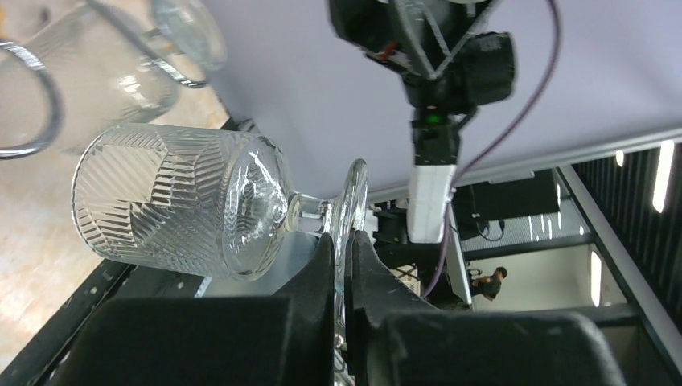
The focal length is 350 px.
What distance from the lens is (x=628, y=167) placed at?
314.3cm

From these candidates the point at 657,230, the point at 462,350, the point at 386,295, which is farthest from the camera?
the point at 657,230

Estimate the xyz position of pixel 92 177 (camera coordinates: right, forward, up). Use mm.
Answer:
(-99, 134, 6)

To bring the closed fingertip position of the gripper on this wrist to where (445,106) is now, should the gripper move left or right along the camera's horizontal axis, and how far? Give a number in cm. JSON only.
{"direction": "right", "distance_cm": 11.4}

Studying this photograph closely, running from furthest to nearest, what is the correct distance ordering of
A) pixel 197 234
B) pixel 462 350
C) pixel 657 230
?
pixel 657 230, pixel 197 234, pixel 462 350

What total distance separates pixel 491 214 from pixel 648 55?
0.47 meters

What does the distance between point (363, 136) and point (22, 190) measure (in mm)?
623

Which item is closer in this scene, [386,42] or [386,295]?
[386,295]

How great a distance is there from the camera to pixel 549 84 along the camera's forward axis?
69.5 centimetres

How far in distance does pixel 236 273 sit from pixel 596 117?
0.83 meters

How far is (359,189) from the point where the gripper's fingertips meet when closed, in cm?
2.2

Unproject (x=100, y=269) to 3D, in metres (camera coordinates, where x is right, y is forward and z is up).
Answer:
(-0.323, 0.452, -0.101)

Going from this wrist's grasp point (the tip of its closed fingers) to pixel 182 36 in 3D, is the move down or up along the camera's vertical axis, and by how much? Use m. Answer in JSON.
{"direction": "up", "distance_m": 0.107}

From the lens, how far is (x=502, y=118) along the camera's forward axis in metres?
0.76

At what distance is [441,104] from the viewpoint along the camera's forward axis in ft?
1.32

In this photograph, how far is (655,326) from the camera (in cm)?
261.5

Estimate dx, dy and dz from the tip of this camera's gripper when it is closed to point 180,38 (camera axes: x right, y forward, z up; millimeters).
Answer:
(-92, 41, 105)

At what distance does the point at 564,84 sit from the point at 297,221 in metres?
0.74

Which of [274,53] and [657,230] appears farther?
[657,230]

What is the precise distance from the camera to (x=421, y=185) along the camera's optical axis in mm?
491

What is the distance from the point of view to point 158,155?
0.449ft

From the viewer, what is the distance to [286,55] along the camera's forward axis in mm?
749

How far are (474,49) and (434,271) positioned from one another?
36.3 cm

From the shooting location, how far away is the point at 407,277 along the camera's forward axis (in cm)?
58.3

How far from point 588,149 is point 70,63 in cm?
92.0

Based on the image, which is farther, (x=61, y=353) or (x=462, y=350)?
(x=61, y=353)

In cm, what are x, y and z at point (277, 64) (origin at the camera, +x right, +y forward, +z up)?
(-15.2, 76.6, 28.4)
